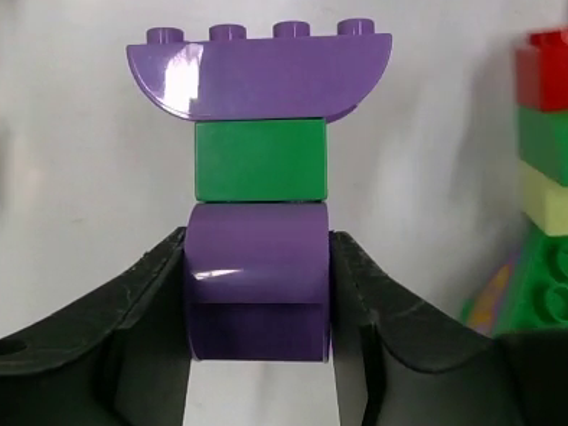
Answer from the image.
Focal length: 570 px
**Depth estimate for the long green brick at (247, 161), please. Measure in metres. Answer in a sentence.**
The long green brick at (247, 161) lies at roughly 0.134 metres from the camera.

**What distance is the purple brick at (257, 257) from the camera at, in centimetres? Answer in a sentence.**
The purple brick at (257, 257) appears at a camera distance of 12.1 centimetres.

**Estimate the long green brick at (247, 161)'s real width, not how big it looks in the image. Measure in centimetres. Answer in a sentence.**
Measured across, the long green brick at (247, 161) comes to 1.9 centimetres.

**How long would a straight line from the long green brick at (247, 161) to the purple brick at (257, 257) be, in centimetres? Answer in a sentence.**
Measured point to point, the long green brick at (247, 161) and the purple brick at (257, 257) are 2.5 centimetres apart.

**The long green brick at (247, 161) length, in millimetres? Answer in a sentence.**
The physical length of the long green brick at (247, 161) comes to roughly 31 millimetres.

